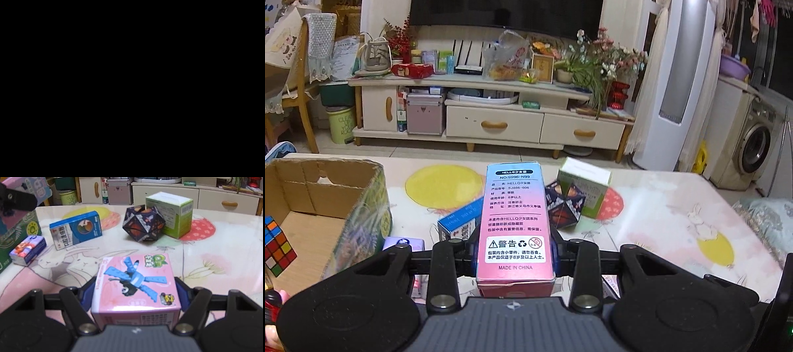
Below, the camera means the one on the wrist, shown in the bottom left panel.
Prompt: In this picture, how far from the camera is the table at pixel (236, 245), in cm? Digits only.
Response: 26.7

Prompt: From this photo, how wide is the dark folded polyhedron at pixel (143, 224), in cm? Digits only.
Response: 7.4

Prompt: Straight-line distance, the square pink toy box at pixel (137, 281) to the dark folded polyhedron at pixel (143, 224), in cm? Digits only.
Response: 16.4

